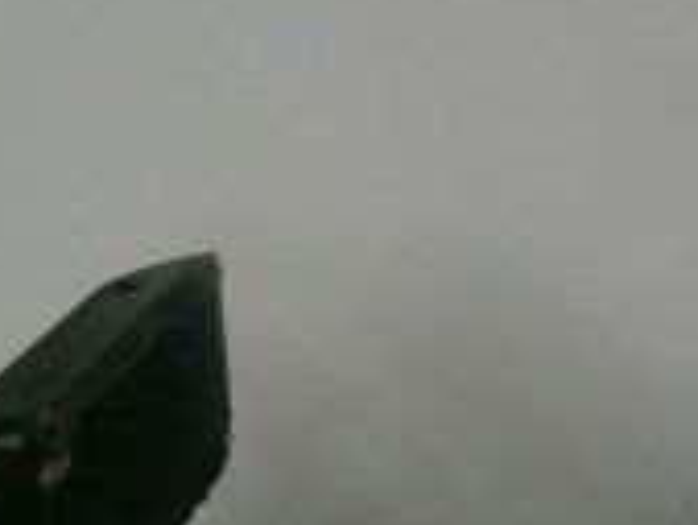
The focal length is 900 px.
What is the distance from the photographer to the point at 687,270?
0.474ft

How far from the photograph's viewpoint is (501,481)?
12.7 cm

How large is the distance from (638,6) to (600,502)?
4.29 inches

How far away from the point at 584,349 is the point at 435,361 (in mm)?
24

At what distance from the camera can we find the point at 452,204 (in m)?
0.159

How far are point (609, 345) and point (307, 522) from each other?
53 millimetres

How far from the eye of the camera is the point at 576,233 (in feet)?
0.498

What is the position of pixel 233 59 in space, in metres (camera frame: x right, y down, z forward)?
(-0.023, -0.041, 0.188)

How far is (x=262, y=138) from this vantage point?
0.174m

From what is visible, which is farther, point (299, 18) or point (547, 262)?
point (299, 18)

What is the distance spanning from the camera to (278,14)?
0.195 m

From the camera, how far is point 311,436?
0.445ft

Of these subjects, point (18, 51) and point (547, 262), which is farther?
point (18, 51)

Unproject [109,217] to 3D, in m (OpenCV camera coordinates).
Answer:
(-0.041, -0.008, 0.166)

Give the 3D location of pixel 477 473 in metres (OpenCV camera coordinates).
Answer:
(0.019, 0.030, 0.128)

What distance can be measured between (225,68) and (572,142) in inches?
2.82

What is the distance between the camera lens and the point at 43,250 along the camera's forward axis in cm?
16.3

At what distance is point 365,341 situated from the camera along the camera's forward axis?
0.473 ft

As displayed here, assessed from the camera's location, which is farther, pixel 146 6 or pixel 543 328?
pixel 146 6

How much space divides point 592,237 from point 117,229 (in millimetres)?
83
